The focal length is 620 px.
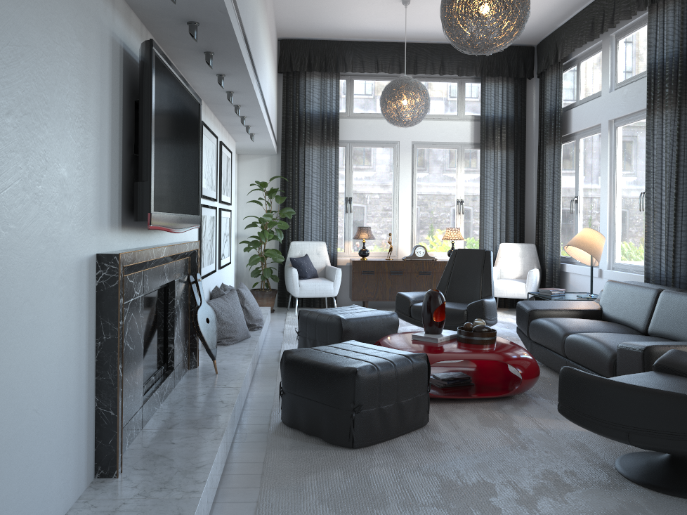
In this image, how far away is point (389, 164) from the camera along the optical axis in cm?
781

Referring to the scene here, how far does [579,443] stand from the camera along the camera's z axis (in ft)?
9.71

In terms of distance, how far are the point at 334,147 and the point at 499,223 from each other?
2.29 metres

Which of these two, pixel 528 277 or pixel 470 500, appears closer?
pixel 470 500

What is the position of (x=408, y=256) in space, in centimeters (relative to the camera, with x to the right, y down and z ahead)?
(79, -2, 756)

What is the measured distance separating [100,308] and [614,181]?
5.34 meters

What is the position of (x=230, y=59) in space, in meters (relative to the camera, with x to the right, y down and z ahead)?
(-0.60, -1.04, 3.22)

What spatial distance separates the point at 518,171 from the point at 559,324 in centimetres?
392

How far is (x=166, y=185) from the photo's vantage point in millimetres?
2641

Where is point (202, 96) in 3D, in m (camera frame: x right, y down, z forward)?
(-0.96, -1.09, 4.18)

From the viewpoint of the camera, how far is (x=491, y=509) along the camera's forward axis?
2.29m

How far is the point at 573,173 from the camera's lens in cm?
706

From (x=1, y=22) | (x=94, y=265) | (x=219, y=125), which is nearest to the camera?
(x=1, y=22)

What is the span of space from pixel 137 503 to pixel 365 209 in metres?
6.08

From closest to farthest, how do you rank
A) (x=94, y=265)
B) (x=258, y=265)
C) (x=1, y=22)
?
(x=1, y=22), (x=94, y=265), (x=258, y=265)

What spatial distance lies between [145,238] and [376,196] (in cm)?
527

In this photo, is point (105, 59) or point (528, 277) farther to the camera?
point (528, 277)

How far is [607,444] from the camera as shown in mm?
2959

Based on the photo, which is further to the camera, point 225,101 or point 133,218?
point 225,101

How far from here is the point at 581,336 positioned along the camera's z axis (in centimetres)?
387

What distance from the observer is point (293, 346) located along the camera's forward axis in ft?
17.2

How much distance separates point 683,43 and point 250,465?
4.46 meters

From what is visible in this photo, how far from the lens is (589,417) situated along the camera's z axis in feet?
8.14
